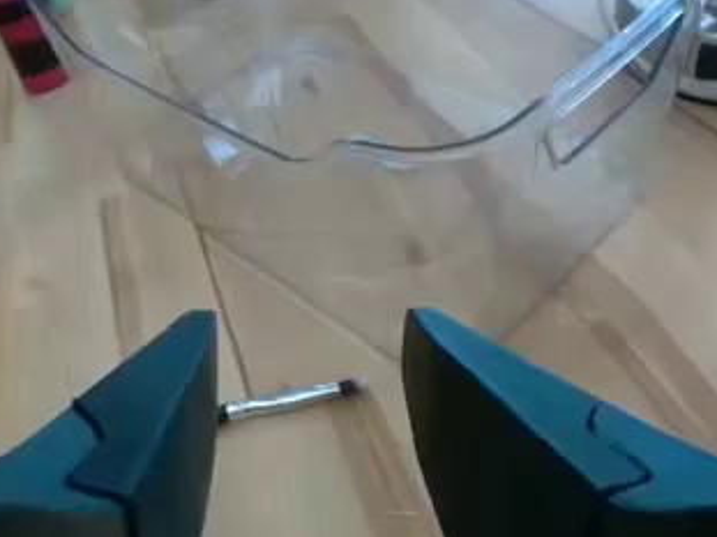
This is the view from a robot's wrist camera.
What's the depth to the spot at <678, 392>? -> Roughly 26.5 centimeters.
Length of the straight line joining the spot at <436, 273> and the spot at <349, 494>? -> Roughly 9.9 centimeters.
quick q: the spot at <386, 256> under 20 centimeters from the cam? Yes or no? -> No.
